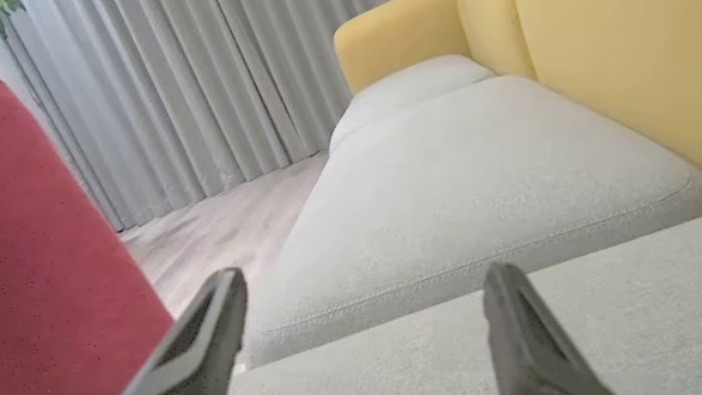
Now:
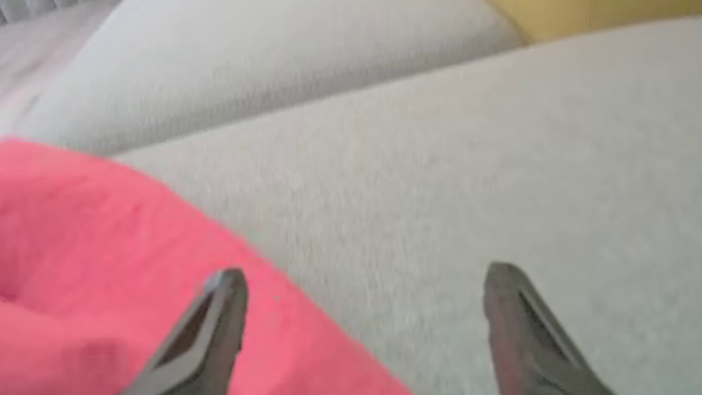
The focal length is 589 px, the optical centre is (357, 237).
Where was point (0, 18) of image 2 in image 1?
[201, 194]
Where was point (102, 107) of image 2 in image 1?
[327, 283]
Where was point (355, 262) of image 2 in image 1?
out of view
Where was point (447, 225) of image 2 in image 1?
out of view
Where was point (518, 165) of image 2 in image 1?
out of view
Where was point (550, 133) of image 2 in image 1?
out of view
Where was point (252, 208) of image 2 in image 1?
hidden
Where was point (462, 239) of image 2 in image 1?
out of view
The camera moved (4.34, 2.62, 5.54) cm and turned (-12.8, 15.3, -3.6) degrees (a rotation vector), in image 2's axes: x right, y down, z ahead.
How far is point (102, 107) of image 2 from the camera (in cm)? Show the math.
In image 1: (327, 283)
Lens distortion: small
Without the rotation = (327, 283) rotated by (12.8, -15.3, 3.6) degrees = (163, 142)
Shift in x = 163 - 102 = 61 px
Pixels from centre = 163 - 357 = -194 px
Depth = (focal length · move right - pixels from centre · move ahead) / shift = (589 · 4.34 - (-194) · 5.54) / 61 = (2556.26 - (-1074.76)) / 61 = 3631.02 / 61 = 59.5 cm
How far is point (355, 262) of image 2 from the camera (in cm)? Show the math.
In image 1: out of view, so can't triangulate
Depth by eye ≈ 23.6 cm
